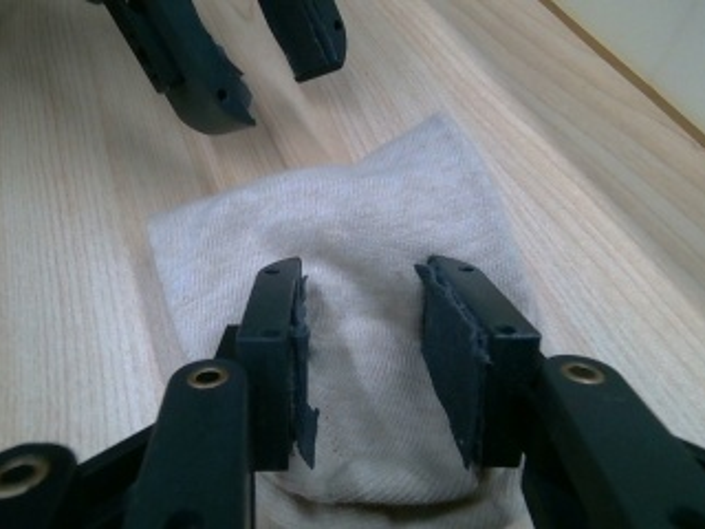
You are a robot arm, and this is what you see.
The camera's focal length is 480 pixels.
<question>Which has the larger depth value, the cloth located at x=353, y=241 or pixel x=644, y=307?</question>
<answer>Pixel x=644, y=307.</answer>
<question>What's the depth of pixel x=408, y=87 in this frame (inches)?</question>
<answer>Approximately 6.9 inches.</answer>
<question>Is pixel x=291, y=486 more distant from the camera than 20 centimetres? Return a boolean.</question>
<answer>False</answer>
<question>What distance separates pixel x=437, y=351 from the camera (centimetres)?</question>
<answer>Approximately 8.7 centimetres.</answer>
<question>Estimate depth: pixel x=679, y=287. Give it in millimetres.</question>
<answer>Approximately 131 millimetres.</answer>
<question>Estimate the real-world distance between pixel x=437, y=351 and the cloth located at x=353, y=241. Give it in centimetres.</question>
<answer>Approximately 2.7 centimetres.</answer>
